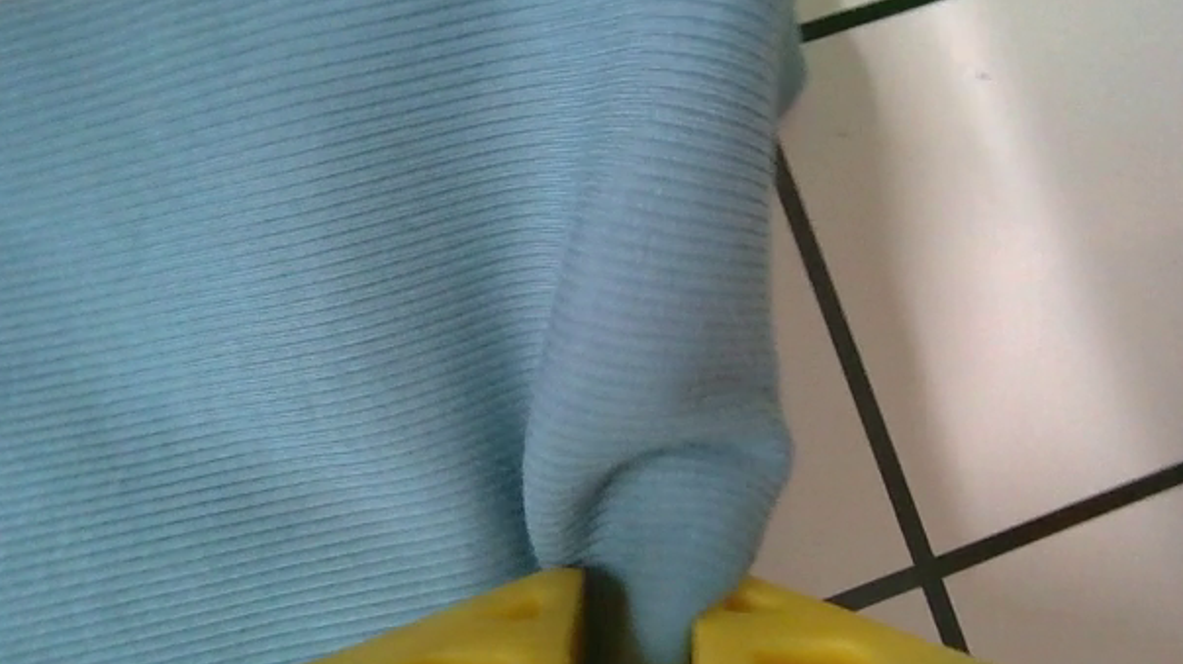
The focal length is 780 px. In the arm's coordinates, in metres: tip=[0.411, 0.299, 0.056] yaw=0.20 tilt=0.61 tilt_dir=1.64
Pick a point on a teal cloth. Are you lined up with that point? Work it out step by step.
Teal cloth: pixel (662, 492)
Where the gripper would land if lowered straight down: (629, 607)
Error right in the image: about 0.002 m
Error up in the image: about 0.014 m
Image right, in the arm's axes = (cos(yaw), sin(yaw)) = (cos(0.20), sin(0.20)) = (0.980, 0.199)
Image up, in the arm's axes = (-sin(yaw), cos(yaw)) = (-0.199, 0.980)
Move = error right * image right + error up * image up = 0.002 * (0.980, 0.199) + 0.014 * (-0.199, 0.980) = (-0.001, 0.014) m
Goal = tip + move = (0.411, 0.299) + (-0.001, 0.014) = (0.410, 0.313) m
Length of the move = sqrt((-0.001)^2 + 0.014^2) = 0.014 m
Lined up (within 0.02 m)? 0.014 < 0.02, so yes
